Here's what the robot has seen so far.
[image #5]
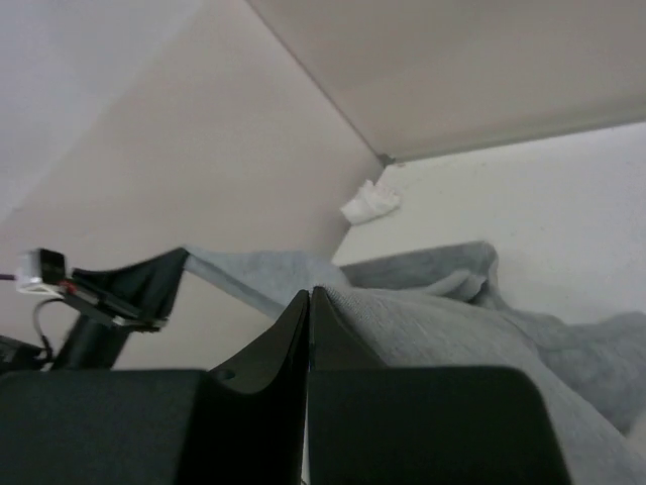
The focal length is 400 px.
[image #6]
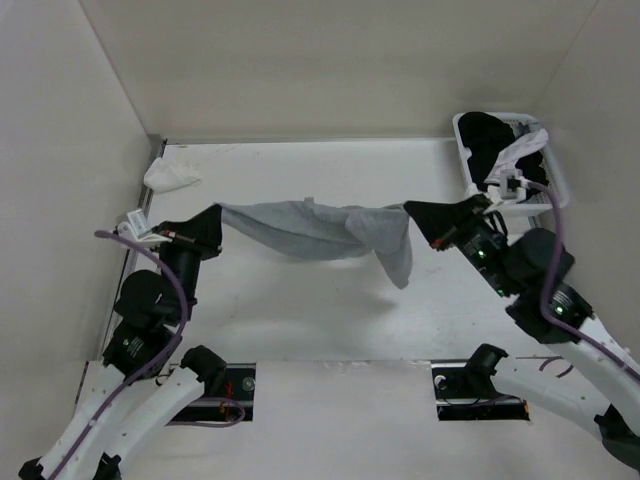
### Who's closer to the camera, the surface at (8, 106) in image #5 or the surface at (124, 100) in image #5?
The surface at (8, 106) in image #5.

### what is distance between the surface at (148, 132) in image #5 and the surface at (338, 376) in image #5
Roughly 826 millimeters.

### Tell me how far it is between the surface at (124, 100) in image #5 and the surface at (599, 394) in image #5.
Roughly 835 millimeters.

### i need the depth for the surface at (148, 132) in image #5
Roughly 753 millimeters.

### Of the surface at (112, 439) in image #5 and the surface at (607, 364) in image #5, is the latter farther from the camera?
Yep.

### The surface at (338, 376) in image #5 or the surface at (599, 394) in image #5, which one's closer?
The surface at (338, 376) in image #5.

